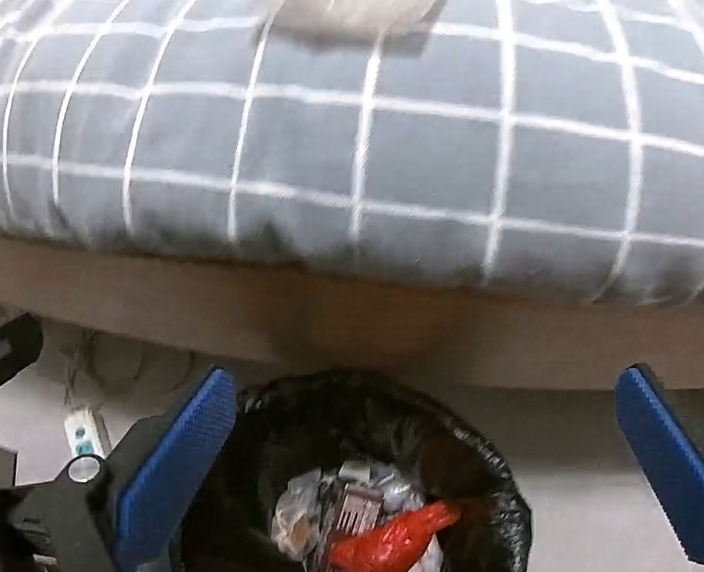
Could you figure out which of point column 172, row 35 and point column 268, row 327 is farther away? Tell me briefly.
Looks like point column 268, row 327.
Estimate how far from the lens point column 584, row 61 is. Tell me briefly.
Roughly 5.9 inches.
Give me the direct distance from point column 637, row 532 to point column 584, row 61. Tell me briefly.
Best guess: 23.8 inches.
What's the range from the camera to point column 482, row 103? Tell me briefly.
The camera is 5.9 inches from point column 482, row 103.
Where along the depth axis is point column 456, row 523, counting from the camera? Tell me briefly.
Somewhere near 16.3 inches.
I'd like the distance from the camera to point column 637, row 532. Tell me briefly.
Depth: 19.0 inches.
Estimate the distance from the camera to point column 32, row 233. Tell me briefly.
Close to 8.5 inches.
